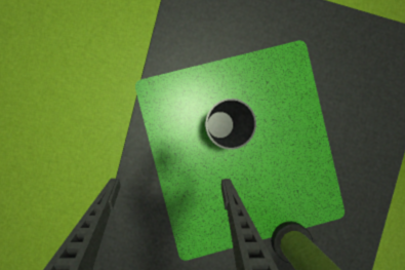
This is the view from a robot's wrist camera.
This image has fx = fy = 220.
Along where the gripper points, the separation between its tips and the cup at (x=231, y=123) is thirty-two centimetres.
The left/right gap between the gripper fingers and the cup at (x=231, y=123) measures eleven centimetres to the right.
